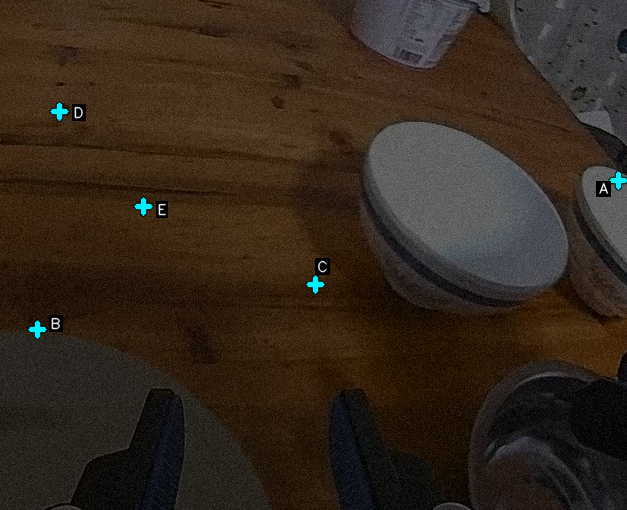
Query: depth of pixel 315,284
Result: 288 millimeters
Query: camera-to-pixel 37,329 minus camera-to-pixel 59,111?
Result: -88 millimeters
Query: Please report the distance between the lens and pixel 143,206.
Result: 283 millimeters
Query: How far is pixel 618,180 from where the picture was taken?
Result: 365 millimeters
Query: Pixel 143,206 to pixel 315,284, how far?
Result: 94 millimeters
